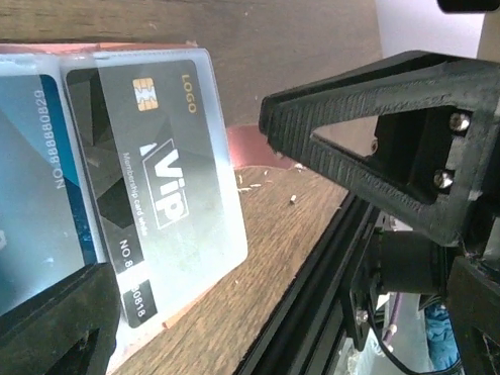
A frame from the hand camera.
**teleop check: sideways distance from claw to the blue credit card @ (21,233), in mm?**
For the fingers to line up with the blue credit card @ (21,233), the hand should shift 64 mm to the left.

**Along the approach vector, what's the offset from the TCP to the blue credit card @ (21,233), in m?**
Only counting the approach direction, the blue credit card @ (21,233) is forward of the fingertip plane by 0.005 m.

